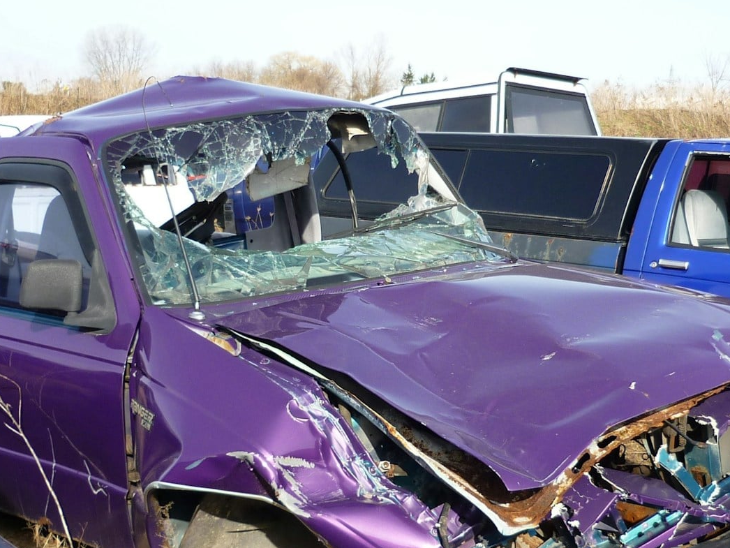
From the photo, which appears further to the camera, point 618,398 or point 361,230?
point 361,230

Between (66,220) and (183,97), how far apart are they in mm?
854

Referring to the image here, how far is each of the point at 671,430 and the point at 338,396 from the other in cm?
122

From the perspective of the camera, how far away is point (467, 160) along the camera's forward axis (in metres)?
6.55

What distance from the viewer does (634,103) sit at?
25.7 m

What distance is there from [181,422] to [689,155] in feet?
12.6

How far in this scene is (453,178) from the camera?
6469 millimetres

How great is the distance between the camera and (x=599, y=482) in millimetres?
3134

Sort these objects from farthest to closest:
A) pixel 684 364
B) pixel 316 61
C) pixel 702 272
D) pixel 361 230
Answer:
pixel 316 61 → pixel 702 272 → pixel 361 230 → pixel 684 364

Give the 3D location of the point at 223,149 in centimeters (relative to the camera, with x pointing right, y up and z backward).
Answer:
(-57, 51, -415)

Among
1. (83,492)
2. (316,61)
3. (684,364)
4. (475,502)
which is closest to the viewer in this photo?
(475,502)

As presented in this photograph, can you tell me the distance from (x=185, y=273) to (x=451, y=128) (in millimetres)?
7855

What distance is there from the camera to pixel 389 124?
482cm

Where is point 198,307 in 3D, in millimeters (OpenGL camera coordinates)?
(-571, -118, -3472)

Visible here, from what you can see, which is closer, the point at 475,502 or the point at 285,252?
the point at 475,502

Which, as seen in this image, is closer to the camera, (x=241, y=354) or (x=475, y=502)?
(x=475, y=502)

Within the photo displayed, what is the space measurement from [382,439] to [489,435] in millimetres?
452

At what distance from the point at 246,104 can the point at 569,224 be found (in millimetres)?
2435

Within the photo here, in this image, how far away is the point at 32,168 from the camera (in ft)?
13.3

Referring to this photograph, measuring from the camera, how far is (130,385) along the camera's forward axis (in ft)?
11.0

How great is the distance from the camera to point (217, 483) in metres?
3.01

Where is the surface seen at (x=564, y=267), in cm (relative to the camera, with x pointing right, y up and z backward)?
(89, 3, -433)

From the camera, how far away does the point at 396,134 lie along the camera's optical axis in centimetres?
482
